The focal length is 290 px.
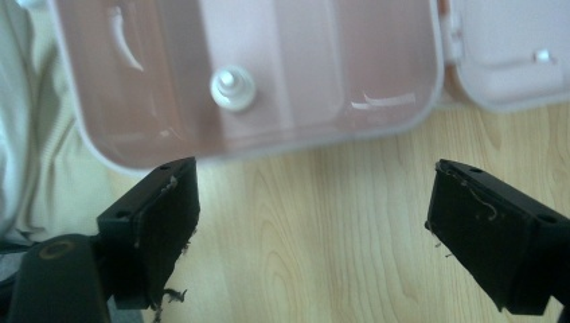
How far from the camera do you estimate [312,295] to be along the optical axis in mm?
272

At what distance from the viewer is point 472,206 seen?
3.06 inches

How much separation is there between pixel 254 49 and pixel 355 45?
0.274 feet

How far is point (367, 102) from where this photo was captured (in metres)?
0.246

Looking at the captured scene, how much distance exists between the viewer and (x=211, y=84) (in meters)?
0.240

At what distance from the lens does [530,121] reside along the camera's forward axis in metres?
0.268

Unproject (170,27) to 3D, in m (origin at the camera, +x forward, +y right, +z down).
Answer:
(0.232, -0.091, -0.108)

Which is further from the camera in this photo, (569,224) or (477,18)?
(477,18)

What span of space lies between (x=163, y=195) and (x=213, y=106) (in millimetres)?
178

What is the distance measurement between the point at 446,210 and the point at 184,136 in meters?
0.207

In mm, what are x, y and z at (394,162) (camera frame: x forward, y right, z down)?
(263, 100, 0)

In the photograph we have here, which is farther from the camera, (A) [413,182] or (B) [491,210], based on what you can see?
(A) [413,182]

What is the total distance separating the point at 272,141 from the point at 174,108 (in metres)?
0.085

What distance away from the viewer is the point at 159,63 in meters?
0.233

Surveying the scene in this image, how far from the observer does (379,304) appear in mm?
279

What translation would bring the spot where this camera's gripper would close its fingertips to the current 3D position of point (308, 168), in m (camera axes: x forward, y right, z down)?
(0.145, 0.013, -0.002)

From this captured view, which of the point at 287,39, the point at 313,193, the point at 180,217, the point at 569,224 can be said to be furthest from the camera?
the point at 313,193

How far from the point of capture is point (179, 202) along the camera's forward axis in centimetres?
8.5

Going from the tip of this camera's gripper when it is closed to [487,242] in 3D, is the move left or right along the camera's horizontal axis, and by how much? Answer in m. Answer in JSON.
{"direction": "right", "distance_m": 0.042}

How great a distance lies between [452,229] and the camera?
86 millimetres

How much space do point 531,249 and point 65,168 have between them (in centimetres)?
33.8

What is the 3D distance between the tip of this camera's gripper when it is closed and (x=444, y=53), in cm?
9.1

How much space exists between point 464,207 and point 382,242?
0.671 ft

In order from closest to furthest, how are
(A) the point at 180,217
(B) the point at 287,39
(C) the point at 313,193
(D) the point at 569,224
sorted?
(D) the point at 569,224
(A) the point at 180,217
(B) the point at 287,39
(C) the point at 313,193

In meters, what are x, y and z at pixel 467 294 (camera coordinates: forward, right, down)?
(0.285, 0.180, 0.130)

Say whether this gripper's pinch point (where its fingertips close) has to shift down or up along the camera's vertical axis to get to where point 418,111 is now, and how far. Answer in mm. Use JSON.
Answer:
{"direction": "up", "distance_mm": 33}
